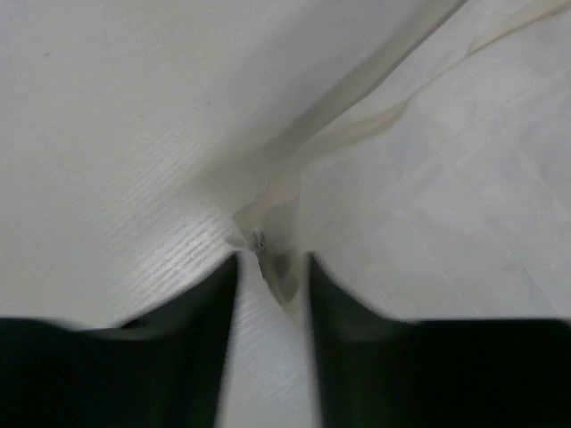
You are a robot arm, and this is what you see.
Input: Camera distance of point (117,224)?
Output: 8 inches.
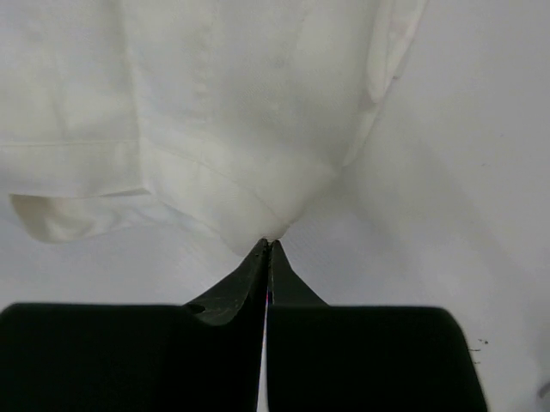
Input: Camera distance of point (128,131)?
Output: 8 inches.
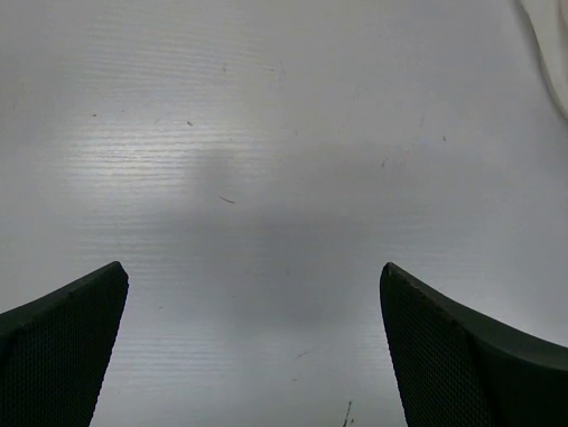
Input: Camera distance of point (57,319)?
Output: 4 inches.
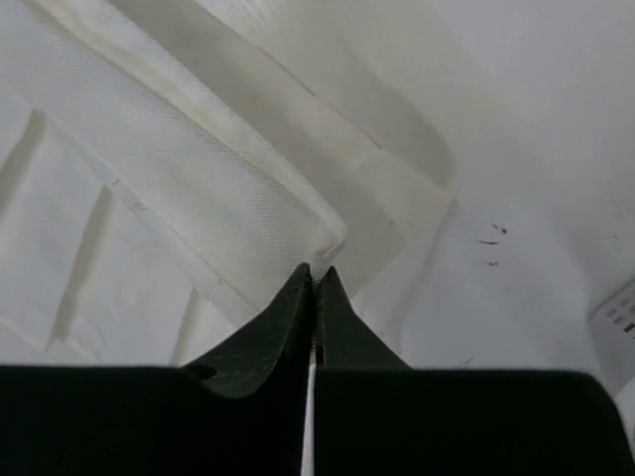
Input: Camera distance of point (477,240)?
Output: 12 inches.
